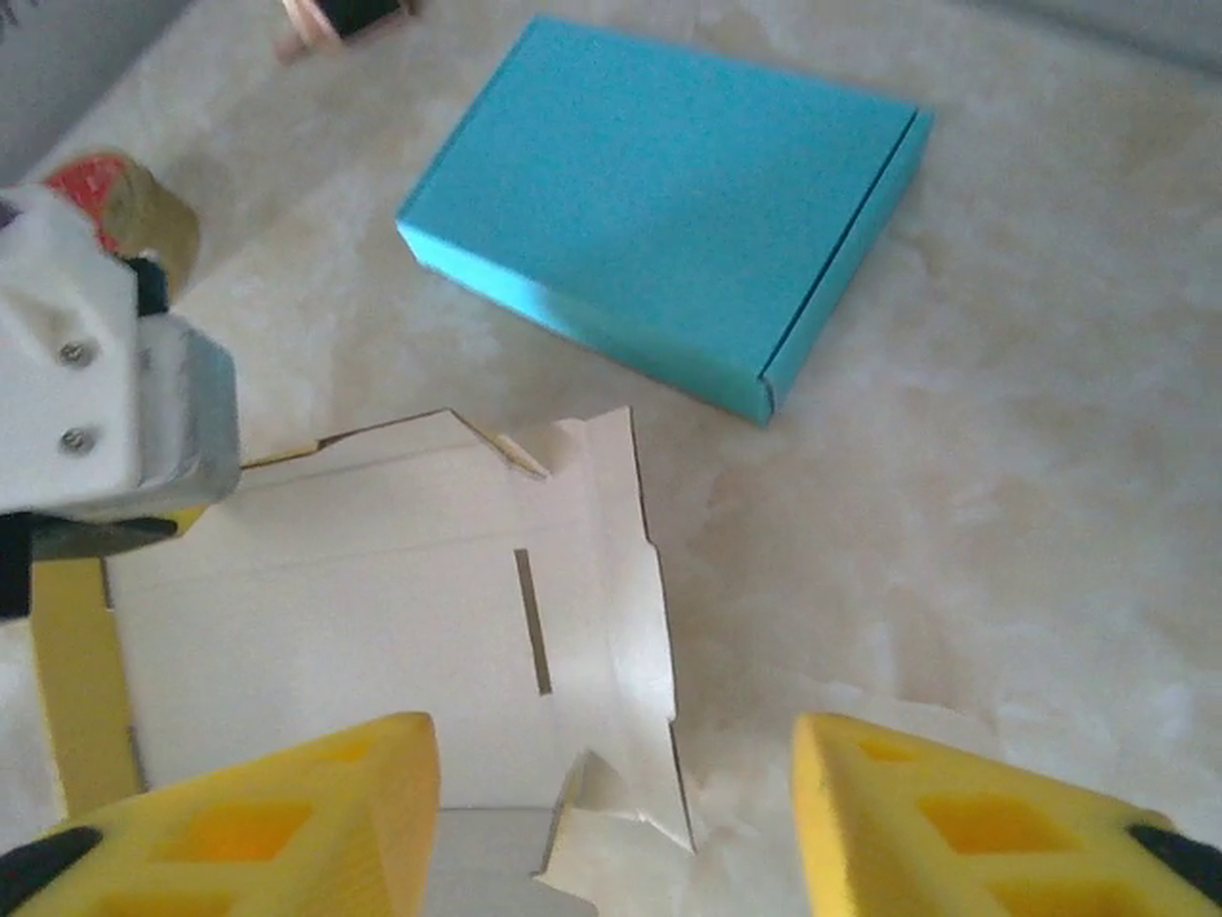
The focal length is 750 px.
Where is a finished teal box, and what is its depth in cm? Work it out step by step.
Pixel: (667, 230)
Edges: (585, 347), (720, 56)
Apparent size = √((720 - 585)² + (347 - 56)²) = 321 px
Actual size ≈ 13.9 cm
Depth = focal length · actual size / apparent size = 750 · 13.9 / 321 = 32.5 cm
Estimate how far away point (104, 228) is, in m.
0.392
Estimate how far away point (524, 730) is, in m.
0.264
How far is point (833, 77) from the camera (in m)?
0.342
